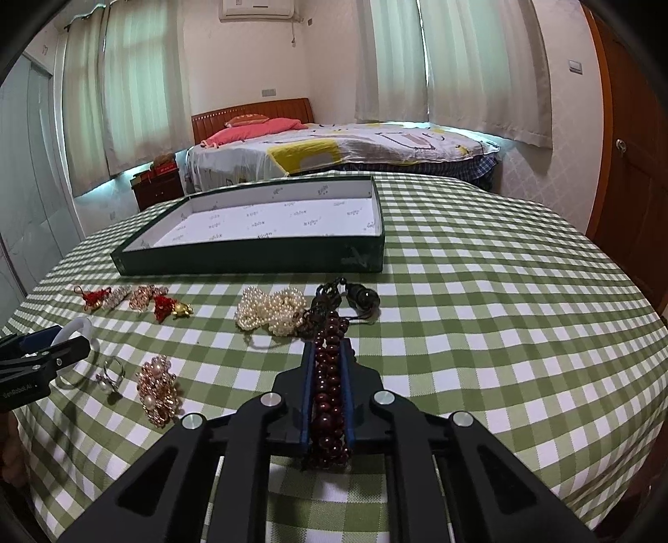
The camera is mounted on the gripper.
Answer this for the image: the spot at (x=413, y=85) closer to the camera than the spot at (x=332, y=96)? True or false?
true
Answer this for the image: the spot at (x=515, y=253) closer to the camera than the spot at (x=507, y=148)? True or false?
true
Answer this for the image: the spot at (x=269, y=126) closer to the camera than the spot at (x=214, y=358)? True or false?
false
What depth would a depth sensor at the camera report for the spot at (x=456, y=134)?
approx. 1.23 m
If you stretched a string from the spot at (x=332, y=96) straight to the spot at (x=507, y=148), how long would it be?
approx. 1.88 m
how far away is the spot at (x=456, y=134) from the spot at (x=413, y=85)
approx. 0.55 m
